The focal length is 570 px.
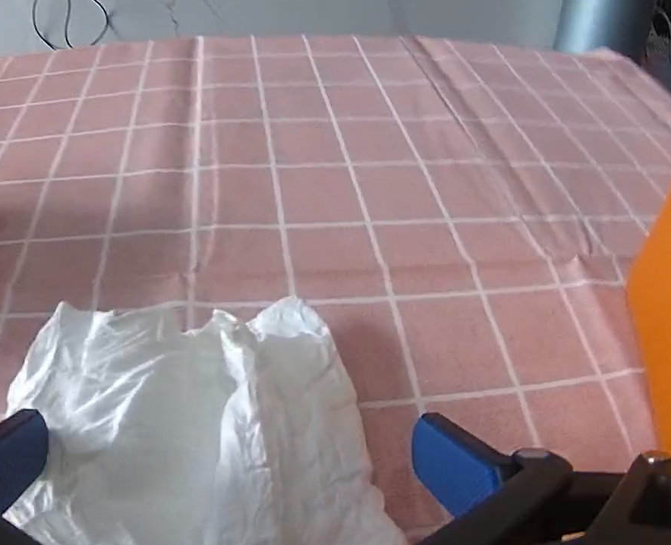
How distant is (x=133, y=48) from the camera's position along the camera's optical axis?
0.374 m

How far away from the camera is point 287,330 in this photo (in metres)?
0.187

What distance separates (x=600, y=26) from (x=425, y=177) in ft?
4.019

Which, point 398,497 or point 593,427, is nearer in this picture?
point 398,497

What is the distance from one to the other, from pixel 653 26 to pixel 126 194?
1.603 m

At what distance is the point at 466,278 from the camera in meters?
0.228

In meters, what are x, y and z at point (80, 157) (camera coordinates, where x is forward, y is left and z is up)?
(0.270, 0.130, 0.061)

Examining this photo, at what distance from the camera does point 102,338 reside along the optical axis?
0.499ft

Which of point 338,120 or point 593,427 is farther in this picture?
point 338,120

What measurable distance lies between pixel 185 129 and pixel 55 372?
183mm

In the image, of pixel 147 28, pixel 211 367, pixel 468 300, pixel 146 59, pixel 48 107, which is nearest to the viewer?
pixel 211 367

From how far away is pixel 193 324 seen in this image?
198 mm

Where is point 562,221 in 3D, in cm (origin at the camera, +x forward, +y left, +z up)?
(26.3, -11.2, 2.5)

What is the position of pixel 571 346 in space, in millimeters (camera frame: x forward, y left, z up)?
(207, -93, -28)

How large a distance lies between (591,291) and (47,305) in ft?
0.734

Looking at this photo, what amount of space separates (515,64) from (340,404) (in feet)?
1.086

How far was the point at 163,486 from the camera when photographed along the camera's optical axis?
0.133m

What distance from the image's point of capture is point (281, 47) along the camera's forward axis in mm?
382

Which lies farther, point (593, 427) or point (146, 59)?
point (146, 59)

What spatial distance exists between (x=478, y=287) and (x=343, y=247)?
0.190ft

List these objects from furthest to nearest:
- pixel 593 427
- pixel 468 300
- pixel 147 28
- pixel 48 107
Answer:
pixel 147 28, pixel 48 107, pixel 468 300, pixel 593 427

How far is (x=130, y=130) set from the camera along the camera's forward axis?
29.1cm

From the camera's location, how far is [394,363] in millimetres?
195
